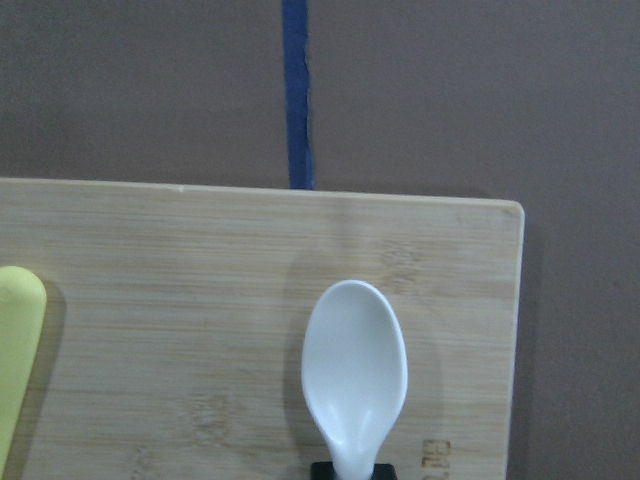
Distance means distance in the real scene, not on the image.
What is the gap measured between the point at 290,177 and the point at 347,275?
0.144ft

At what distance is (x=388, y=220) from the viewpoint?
0.159 metres

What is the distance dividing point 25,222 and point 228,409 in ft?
0.309

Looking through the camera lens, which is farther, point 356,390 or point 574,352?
point 574,352

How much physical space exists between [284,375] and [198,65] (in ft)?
0.385

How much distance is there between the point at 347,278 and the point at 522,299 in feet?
0.232

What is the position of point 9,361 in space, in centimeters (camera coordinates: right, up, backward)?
(-10.2, -3.9, -15.2)

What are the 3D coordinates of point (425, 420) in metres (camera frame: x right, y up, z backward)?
(0.036, -0.062, -0.162)

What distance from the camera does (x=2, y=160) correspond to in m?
0.174

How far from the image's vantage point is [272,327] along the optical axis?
160 millimetres

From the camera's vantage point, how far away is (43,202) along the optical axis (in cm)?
15.8

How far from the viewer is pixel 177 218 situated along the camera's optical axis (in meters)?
0.159

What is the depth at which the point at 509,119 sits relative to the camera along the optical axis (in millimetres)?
175

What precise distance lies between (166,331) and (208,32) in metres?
0.110

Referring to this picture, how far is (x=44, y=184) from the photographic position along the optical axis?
15.8 cm

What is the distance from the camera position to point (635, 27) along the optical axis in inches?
6.86

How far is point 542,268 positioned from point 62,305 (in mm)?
174

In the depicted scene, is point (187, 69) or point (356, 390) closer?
point (356, 390)

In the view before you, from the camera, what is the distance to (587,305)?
0.178 m

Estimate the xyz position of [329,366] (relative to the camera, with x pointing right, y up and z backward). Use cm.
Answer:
(0.3, -3.9, -14.8)
